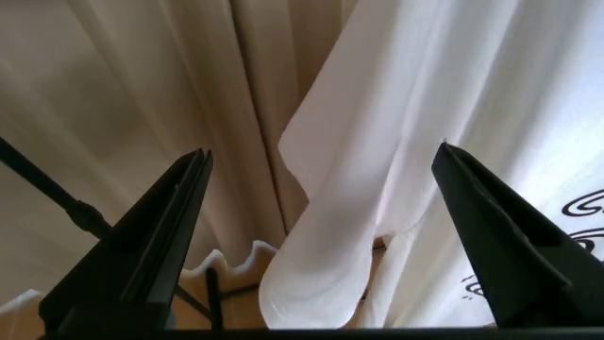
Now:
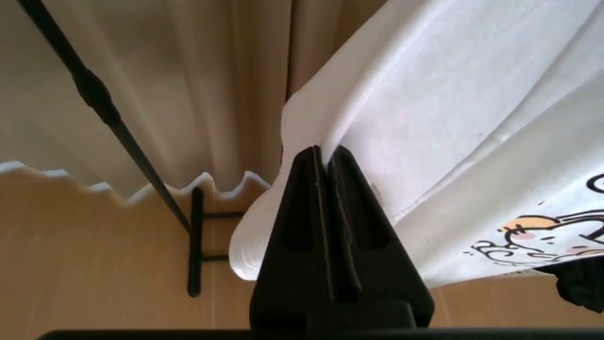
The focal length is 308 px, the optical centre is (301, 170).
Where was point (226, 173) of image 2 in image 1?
[234, 248]
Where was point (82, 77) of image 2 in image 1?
[73, 209]
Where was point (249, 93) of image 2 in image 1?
[237, 171]
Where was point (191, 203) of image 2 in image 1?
[206, 285]
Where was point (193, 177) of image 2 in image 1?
[204, 256]
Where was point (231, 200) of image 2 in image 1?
[245, 273]
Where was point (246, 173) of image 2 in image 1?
[254, 242]
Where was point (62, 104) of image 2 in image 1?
[68, 222]
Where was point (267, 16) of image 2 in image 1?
[234, 106]
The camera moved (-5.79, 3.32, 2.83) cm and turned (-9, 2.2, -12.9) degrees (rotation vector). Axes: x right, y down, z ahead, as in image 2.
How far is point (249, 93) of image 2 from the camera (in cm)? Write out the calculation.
Match in image 1: (237, 171)
Lens distortion: small
With the camera's turn undone = (237, 171) rotated by (9, -2.2, 12.9) degrees = (230, 106)
Parallax in x = 230 - 249 = -19 px
Pixels from centre = 230 - 301 = -71 px
Depth = (focal length * move right - pixels from centre * move ahead) / parallax = (308 * (-5.79) - (-71) * 2.83) / (-19) = (-1783.32 - (-200.93)) / (-19) = -1582.39 / (-19) = 83.3 cm
